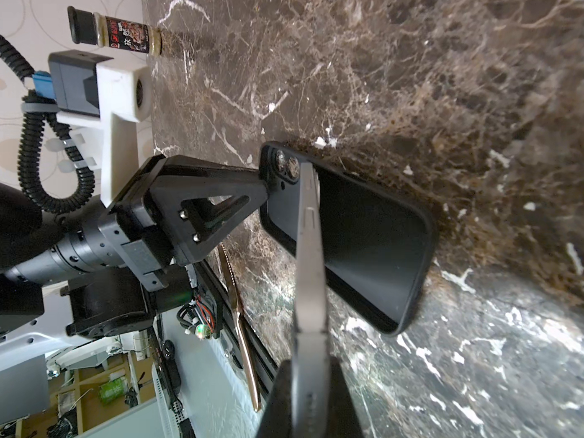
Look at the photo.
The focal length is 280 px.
Q1. Could you estimate how far the point at <109, 161> is from the camera? In inches, please.
A1. ~7.6 inches

Q2. Verify: the point at <574, 137> has smaller depth from the camera than the point at <386, 387>. (Y/N)
A2. Y

Q3. what depth is the point at <84, 234> at
In inches, please.
A3. ~8.5 inches

Q4. Out of the point at <43, 402> and the point at <364, 98>, which is closer in?
A4. the point at <364, 98>

